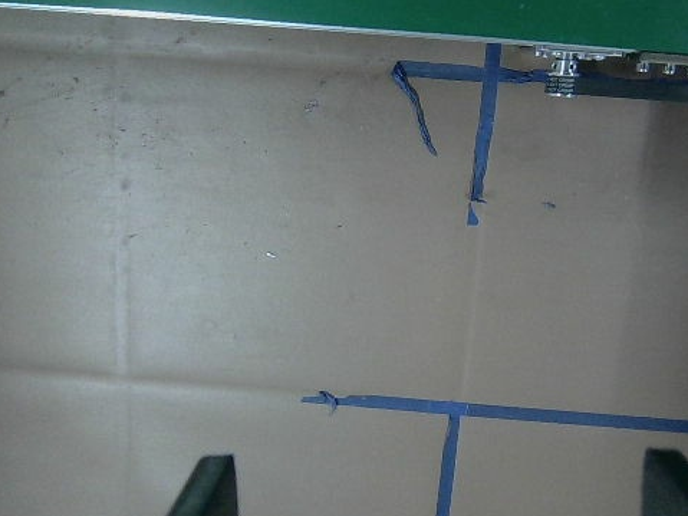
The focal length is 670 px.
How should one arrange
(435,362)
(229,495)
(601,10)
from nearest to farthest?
(229,495), (601,10), (435,362)

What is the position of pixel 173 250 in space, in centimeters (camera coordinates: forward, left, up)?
(48.2, 12.0, 0.5)

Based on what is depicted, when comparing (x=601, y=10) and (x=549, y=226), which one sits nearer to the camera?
(x=601, y=10)

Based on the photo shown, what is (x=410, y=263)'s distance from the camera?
0.468 m

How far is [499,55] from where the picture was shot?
426 mm

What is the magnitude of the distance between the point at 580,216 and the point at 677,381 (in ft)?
0.468

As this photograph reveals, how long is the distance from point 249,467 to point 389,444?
0.109 metres

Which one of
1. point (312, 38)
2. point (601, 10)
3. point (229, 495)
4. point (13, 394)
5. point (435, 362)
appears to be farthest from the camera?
point (13, 394)

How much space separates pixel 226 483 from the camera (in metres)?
0.141

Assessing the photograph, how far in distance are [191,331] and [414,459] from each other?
190 millimetres

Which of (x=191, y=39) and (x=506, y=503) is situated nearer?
(x=191, y=39)

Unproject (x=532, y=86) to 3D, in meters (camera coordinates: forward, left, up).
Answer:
(0.429, -0.124, 0.113)

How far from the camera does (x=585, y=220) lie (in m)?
0.448

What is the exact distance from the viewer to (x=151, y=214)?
0.476 meters

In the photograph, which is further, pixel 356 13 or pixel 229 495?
pixel 356 13

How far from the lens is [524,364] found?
18.83 inches

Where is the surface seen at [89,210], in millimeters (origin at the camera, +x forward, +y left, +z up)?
(480, 178, 34)

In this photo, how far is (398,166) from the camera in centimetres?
45.1

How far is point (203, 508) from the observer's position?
0.126 m

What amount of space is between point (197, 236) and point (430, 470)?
0.801 ft

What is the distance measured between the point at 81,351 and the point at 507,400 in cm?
31.5

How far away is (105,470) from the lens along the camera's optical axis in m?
0.532

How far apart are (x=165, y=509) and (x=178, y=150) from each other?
27.9 cm
